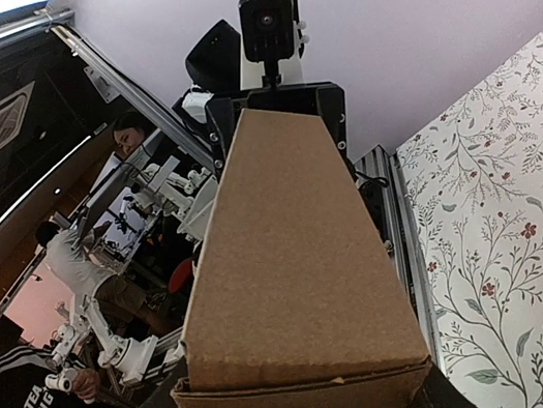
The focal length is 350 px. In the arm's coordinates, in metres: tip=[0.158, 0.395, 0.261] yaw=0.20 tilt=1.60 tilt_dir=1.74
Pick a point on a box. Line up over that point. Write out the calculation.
Box: pixel (302, 327)
Going straight down, the gripper lands at: (302, 347)
Gap right in the picture ≈ 0.020 m
Gap up in the picture ≈ -0.016 m (measured in the arm's xy plane; from this camera angle, the point appears above the landing spot)
Picture right, in the arm's axes = (cos(yaw), sin(yaw)) = (cos(0.20), sin(0.20)) = (0.980, 0.199)
Picture up, in the arm's axes = (-sin(yaw), cos(yaw)) = (-0.199, 0.980)
Move = gap right × picture right + gap up × picture up = 0.020 × (0.980, 0.199) + (-0.016) × (-0.199, 0.980) = (0.023, -0.012) m
Target = tip + move = (0.158, 0.395) + (0.023, -0.012) = (0.181, 0.383) m
Distance to move = √(0.023² + (-0.012)²) = 0.026 m
Lined up before moving (within 0.02 m)? 0.026 ≥ 0.02, so no
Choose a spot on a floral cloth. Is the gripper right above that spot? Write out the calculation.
Floral cloth: pixel (516, 177)
Going straight down, the gripper lands at: (302, 347)
Gap right in the picture ≈ 0.136 m
Gap up in the picture ≈ 0.280 m
Picture right, in the arm's axes = (cos(yaw), sin(yaw)) = (cos(0.20), sin(0.20)) = (0.980, 0.199)
Picture up, in the arm's axes = (-sin(yaw), cos(yaw)) = (-0.199, 0.980)
Move = gap right × picture right + gap up × picture up = 0.136 × (0.980, 0.199) + 0.280 × (-0.199, 0.980) = (0.078, 0.301) m
Target = tip + move = (0.158, 0.395) + (0.078, 0.301) = (0.236, 0.696) m
Distance to move = √(0.078² + 0.301²) = 0.311 m
Lined up (within 0.02 m)? 0.311 ≥ 0.02, so no
